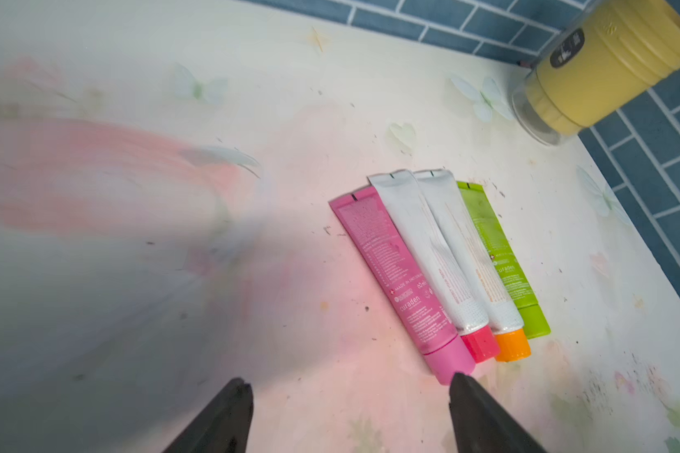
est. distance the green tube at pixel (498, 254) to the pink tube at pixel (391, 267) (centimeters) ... 11.1
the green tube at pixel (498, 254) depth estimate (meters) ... 0.248
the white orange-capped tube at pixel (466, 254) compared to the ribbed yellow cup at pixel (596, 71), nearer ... white orange-capped tube
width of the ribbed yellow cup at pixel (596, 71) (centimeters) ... 11.2
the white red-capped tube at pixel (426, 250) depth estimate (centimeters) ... 21.7
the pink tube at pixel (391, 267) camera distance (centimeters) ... 20.5
